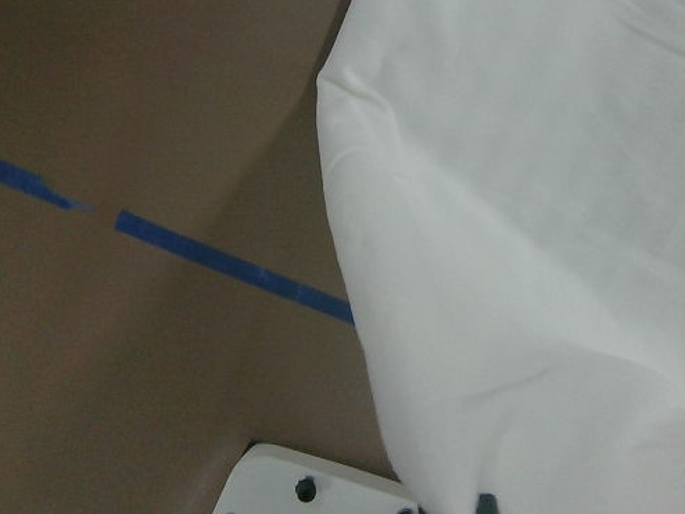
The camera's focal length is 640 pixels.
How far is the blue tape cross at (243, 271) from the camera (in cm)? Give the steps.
Physical size: about 12.6 cm
Opposite edges: (116, 219), (351, 315)
Size in the image = sqrt((351 - 116)^2 + (315 - 219)^2) = 254 px
Depth = focal length * physical size / size in the image = 640 * 12.6 / 254 = 31.7 cm
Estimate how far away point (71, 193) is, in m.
0.308
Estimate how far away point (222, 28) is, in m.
0.309
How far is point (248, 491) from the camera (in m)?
0.333
